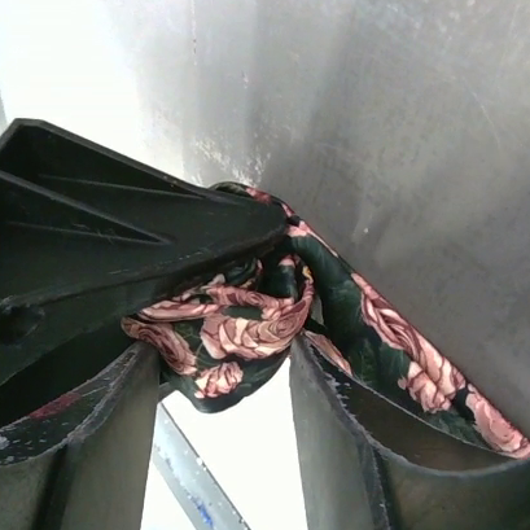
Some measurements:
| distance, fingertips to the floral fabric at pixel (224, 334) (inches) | 0.5 |
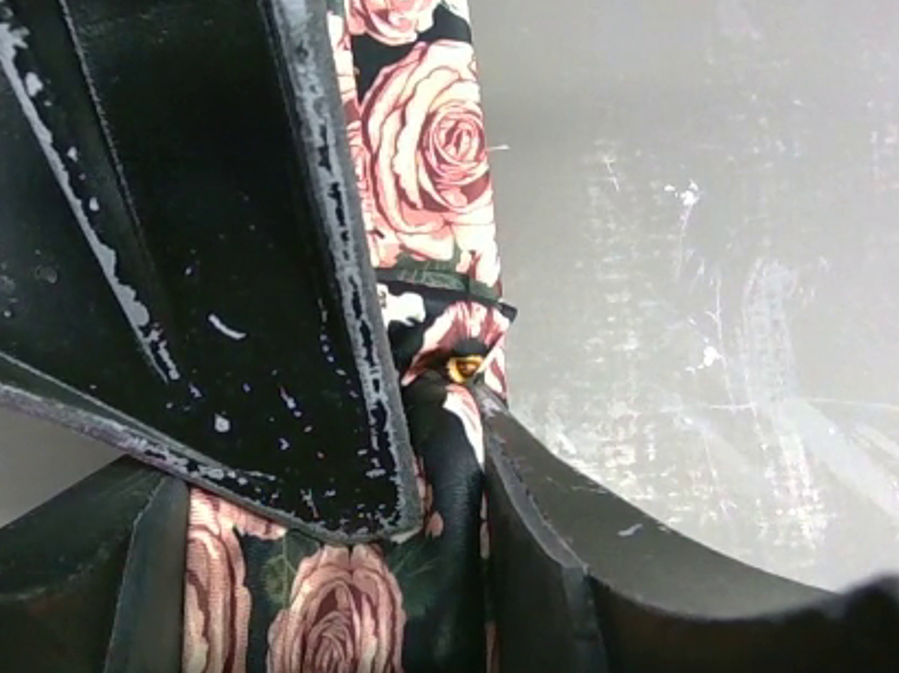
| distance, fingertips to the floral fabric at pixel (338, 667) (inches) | 2.1 |
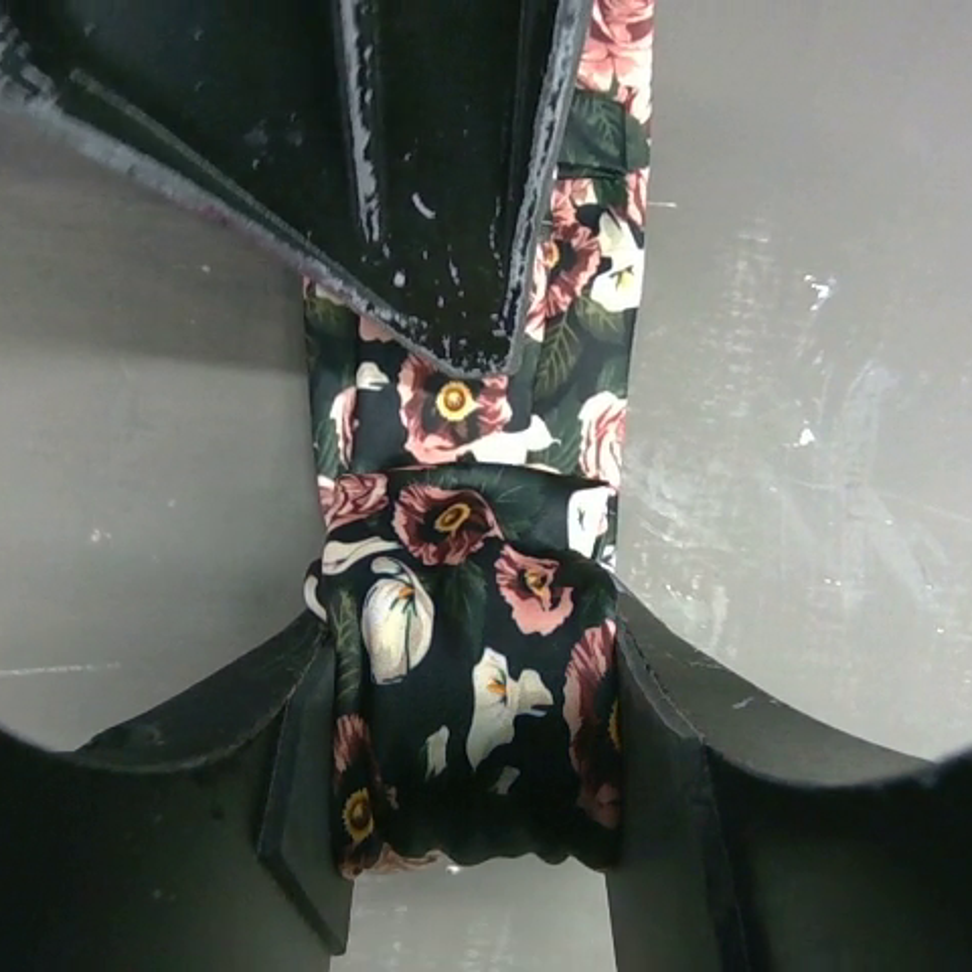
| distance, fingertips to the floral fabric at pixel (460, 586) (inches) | 1.6 |
